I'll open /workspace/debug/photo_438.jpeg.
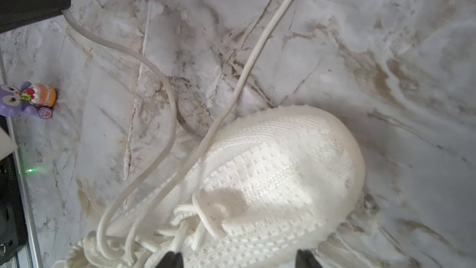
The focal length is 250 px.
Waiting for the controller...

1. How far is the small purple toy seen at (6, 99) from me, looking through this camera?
28.1 cm
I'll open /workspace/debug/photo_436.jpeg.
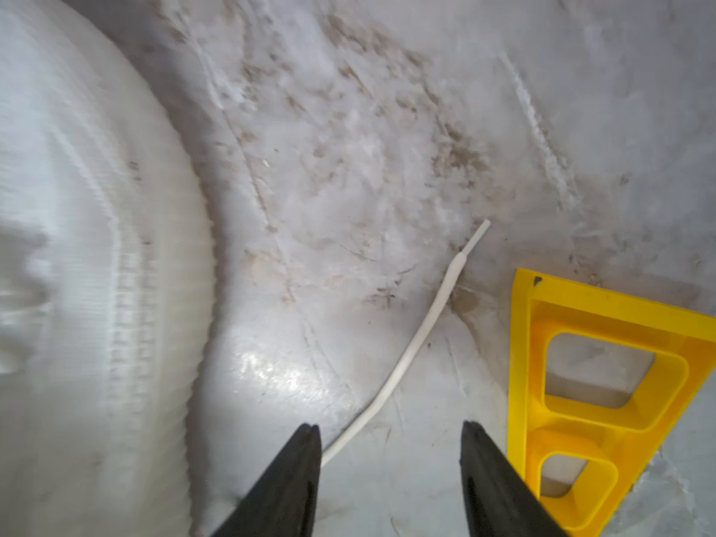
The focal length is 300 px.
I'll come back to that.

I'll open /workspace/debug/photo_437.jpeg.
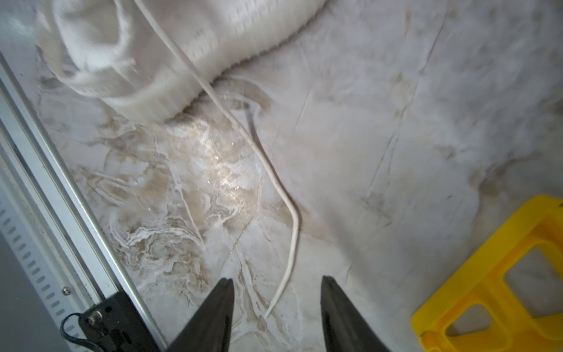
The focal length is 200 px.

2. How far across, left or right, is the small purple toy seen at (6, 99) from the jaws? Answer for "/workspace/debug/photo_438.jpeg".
26.8 cm left
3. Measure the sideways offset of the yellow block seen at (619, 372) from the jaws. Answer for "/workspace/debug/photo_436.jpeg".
11.2 cm right
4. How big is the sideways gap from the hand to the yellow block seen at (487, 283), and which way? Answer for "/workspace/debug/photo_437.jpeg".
14.7 cm right
